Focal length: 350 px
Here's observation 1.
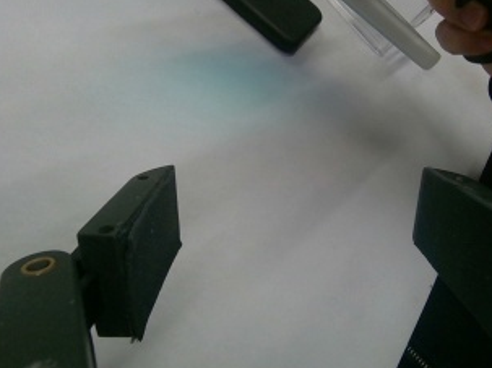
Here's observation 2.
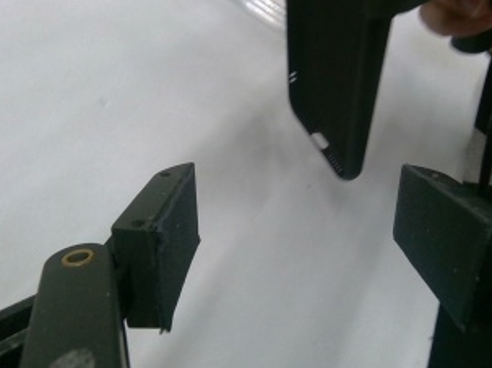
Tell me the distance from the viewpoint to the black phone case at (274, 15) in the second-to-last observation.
27.4 cm
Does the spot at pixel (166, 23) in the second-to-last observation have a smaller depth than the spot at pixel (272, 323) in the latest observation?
No
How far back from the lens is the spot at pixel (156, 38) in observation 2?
25.7 cm
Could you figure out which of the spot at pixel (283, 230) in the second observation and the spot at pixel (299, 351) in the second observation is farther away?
The spot at pixel (283, 230) in the second observation
